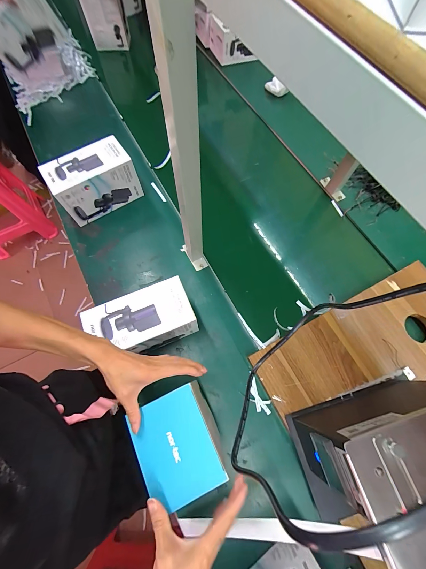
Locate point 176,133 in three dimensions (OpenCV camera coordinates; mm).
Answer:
(-92, -382, 609)

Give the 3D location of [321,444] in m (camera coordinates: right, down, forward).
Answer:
(0.187, 0.275, 0.415)

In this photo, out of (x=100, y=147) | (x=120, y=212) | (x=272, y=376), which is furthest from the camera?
(x=120, y=212)

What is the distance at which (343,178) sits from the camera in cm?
77.3

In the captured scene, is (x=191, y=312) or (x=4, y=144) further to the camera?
(x=4, y=144)

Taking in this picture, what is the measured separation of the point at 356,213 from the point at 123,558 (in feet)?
4.959

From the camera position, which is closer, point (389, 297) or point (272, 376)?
point (389, 297)

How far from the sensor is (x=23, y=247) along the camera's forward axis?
1.443m

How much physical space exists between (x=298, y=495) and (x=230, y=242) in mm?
761

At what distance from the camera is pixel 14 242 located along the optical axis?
1.436 meters

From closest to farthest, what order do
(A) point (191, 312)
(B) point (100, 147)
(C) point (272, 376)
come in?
(A) point (191, 312) < (C) point (272, 376) < (B) point (100, 147)

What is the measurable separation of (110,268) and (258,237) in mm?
515

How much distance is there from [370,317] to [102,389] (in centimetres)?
67.8

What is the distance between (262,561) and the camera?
492 millimetres

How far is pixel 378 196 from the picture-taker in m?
0.811

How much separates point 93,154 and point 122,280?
0.359 m

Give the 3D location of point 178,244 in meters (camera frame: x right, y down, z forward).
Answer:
(-0.110, -0.126, 0.760)

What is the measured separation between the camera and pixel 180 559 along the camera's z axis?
293 millimetres

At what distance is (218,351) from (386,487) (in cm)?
42.7

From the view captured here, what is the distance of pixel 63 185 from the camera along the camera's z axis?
63.5cm

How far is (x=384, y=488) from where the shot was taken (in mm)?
289

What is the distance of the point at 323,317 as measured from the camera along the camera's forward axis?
25.35 inches

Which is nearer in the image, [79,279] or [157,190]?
[157,190]
